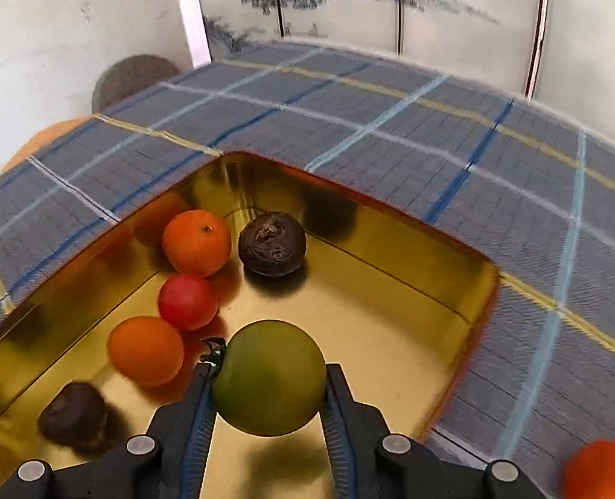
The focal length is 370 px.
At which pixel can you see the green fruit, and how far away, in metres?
(268,378), 0.098 metres

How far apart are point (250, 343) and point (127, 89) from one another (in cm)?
162.5

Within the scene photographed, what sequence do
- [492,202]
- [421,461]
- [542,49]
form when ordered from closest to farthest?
1. [421,461]
2. [492,202]
3. [542,49]

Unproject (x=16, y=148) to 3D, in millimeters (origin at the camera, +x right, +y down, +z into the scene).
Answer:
(-1165, -449, 1135)

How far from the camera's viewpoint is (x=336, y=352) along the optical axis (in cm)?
18.0

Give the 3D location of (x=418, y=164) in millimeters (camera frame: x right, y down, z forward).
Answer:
(93, -71, 295)

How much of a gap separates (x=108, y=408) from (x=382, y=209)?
17.2cm

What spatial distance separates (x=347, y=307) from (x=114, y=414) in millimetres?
135

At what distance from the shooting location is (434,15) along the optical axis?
2.702 feet

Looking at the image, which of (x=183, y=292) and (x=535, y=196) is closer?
(x=183, y=292)

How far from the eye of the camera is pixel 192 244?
0.192 m

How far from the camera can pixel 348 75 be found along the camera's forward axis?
0.448m

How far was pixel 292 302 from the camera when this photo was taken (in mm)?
202

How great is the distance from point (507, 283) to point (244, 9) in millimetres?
1506

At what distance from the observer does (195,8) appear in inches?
55.17

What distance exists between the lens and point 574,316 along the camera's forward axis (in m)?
0.185

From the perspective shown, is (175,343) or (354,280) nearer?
(175,343)

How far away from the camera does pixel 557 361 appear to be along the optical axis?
16.6 centimetres
